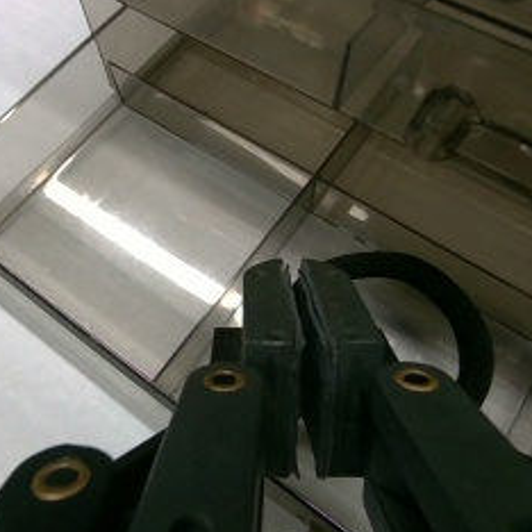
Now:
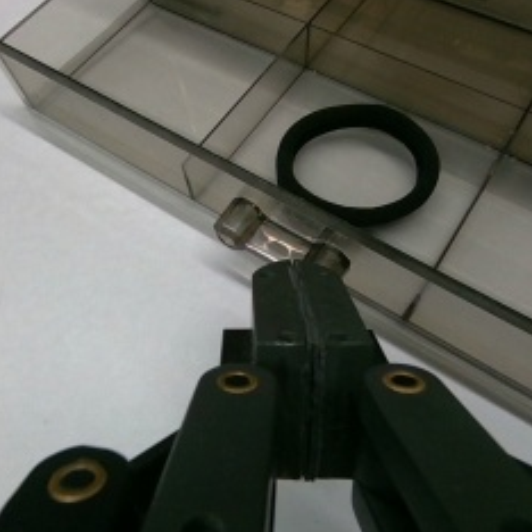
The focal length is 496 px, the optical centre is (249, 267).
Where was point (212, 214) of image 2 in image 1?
hidden
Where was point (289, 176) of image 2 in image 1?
hidden
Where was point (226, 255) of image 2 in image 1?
hidden
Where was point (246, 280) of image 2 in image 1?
hidden
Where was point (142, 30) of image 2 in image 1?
[113, 138]
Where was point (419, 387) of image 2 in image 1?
on the gripper
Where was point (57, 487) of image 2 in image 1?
on the gripper
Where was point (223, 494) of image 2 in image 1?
on the gripper
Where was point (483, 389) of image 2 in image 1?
out of view
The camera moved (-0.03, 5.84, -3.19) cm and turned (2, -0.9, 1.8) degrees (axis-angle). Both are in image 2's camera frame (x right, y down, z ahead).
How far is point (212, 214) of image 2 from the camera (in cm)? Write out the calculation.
Match in image 1: hidden, so can't triangulate
Depth ≈ 15.1 cm
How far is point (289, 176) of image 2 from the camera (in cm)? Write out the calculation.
Match in image 1: hidden, so can't triangulate
Depth ≈ 14.8 cm
